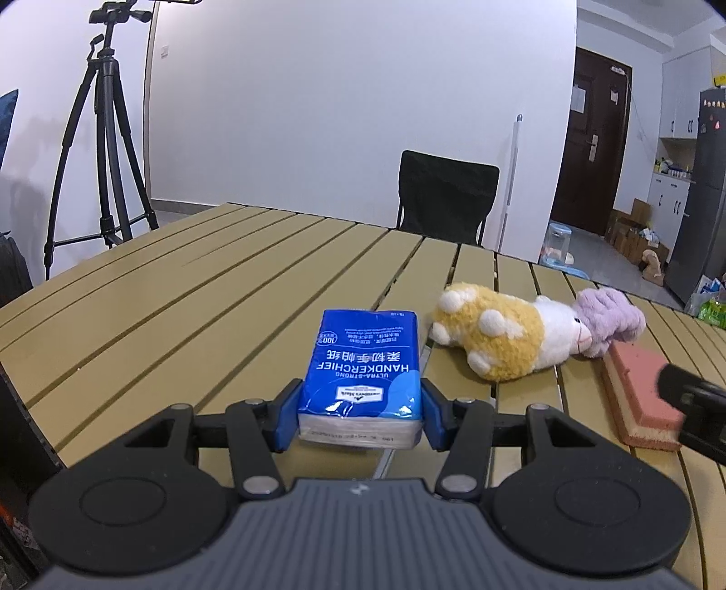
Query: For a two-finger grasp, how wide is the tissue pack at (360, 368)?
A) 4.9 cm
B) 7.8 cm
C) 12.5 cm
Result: A
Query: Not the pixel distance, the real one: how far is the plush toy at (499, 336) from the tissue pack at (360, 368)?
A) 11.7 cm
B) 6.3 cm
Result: A
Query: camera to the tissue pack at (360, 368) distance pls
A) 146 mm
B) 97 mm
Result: A
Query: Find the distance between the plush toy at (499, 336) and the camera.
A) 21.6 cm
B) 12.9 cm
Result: A
